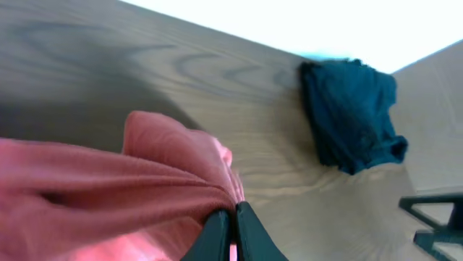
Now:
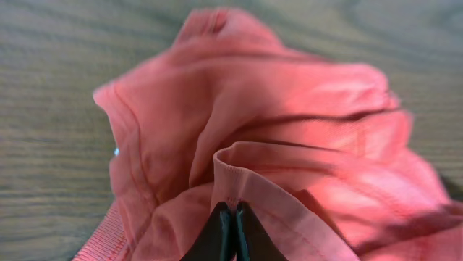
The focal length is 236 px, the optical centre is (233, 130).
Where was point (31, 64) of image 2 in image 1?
out of view
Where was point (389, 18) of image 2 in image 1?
[200, 70]
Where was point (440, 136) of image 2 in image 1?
[221, 130]
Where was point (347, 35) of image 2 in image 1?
[176, 77]
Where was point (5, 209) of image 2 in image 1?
out of view
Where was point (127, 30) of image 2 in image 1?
[41, 65]
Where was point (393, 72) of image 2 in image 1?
[200, 98]
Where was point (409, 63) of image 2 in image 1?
[208, 94]
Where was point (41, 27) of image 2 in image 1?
out of view
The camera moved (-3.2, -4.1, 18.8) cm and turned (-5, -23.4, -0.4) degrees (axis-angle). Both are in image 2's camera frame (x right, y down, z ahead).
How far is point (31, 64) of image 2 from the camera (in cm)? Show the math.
Match in image 1: out of view, so can't triangulate
Estimated depth ~ 14.4 cm
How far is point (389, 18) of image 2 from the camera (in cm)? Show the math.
Match in image 1: (200, 70)
Lens distortion: small
Corrected for the turn = (200, 70) rotated by (5, 23.4, 0.4) degrees = (299, 45)
Disparity in x = 299 - 389 = -90 px
Pixels from centre = 299 - 233 = 66 px
Depth = (focal length * move right - pixels from centre * move ahead) / disparity = (236 * (-3.2) - 66 * 18.8) / (-90) = (-755.2 - 1240.8) / (-90) = -1996 / (-90) = 22.2 cm
